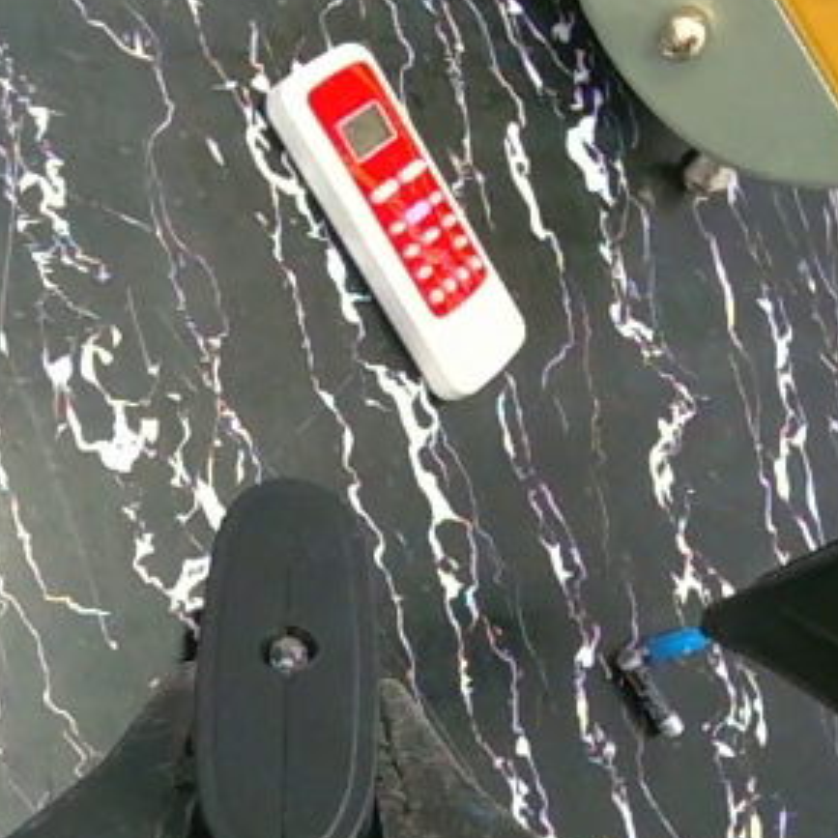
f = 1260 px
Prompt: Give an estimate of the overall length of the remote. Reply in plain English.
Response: Best guess, 13.3 centimeters.

